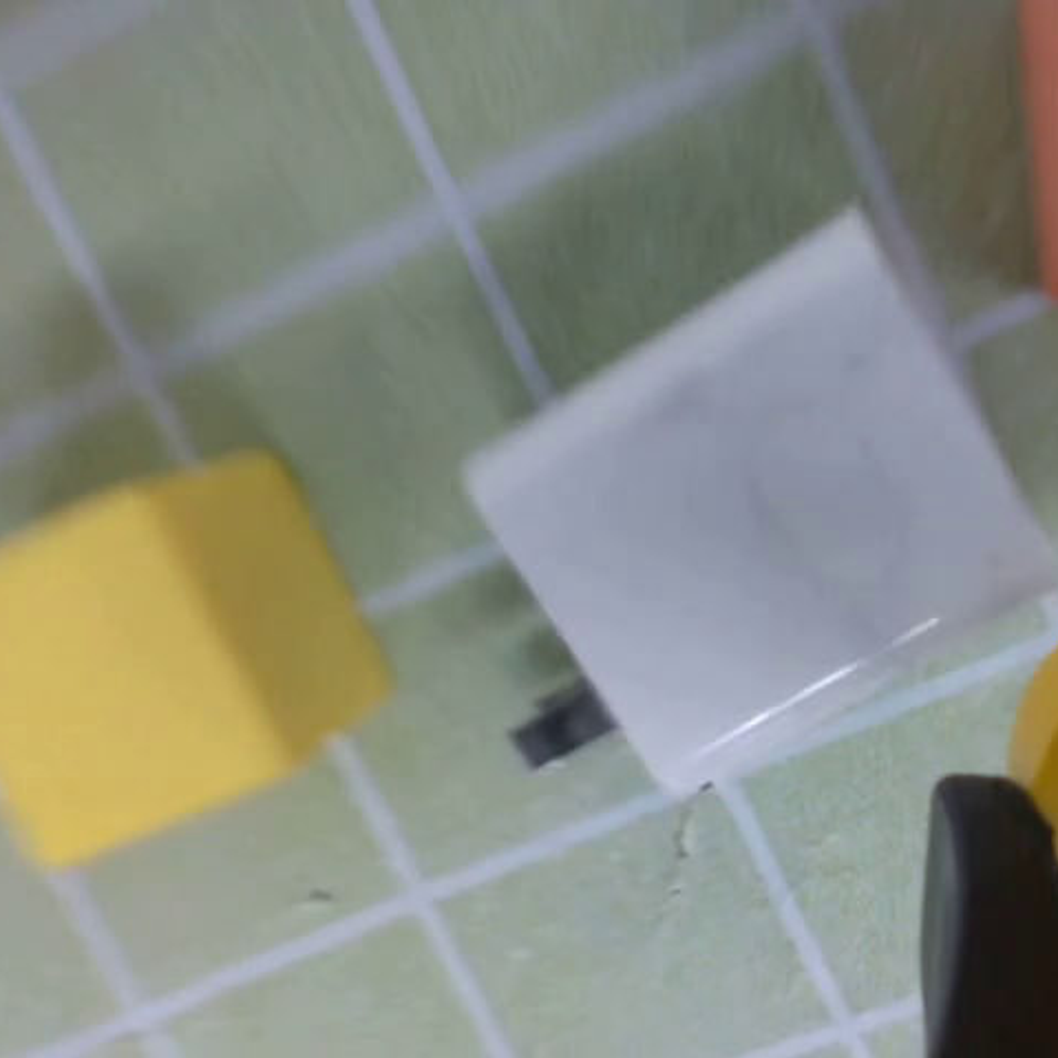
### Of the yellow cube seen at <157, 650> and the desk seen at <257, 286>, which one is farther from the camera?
the desk

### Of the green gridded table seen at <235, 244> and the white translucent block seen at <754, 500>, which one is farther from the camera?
the green gridded table

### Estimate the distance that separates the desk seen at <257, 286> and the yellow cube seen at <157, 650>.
5 centimetres

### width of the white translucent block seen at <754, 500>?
5 centimetres

